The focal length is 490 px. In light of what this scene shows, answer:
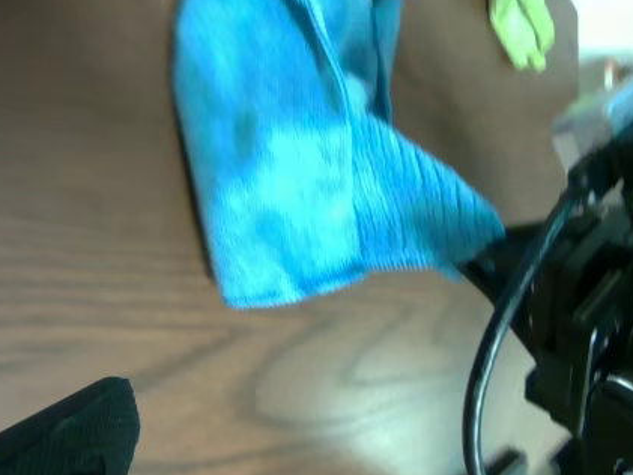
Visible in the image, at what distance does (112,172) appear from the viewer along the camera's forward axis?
23.6cm

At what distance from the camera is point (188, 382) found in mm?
268

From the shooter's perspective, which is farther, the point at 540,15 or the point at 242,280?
the point at 540,15

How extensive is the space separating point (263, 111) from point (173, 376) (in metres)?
0.150

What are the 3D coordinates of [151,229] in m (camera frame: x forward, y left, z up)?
(0.250, 0.082, 0.004)

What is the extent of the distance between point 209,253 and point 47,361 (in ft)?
0.304

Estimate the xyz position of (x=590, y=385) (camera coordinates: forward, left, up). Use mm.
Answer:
(187, -109, -59)

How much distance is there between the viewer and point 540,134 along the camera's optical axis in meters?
0.716

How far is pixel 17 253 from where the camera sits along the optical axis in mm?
207

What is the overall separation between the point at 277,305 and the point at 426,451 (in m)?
0.253

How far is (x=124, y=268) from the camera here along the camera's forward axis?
241 mm

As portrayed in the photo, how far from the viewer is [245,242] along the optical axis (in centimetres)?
27.4

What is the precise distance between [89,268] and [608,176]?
220 mm

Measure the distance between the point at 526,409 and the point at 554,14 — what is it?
634mm

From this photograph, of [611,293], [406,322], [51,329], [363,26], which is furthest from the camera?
[406,322]

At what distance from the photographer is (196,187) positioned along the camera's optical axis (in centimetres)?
26.6

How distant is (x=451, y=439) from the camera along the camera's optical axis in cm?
49.9

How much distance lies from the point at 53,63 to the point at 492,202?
19.16 inches

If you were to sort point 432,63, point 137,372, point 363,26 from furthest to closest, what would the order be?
point 432,63
point 363,26
point 137,372

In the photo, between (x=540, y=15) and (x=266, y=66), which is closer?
(x=266, y=66)

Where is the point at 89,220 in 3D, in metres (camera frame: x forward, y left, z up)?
(0.228, 0.102, 0.008)

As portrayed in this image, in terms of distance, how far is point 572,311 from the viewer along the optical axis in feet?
0.636

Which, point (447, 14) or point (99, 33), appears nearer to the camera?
point (99, 33)
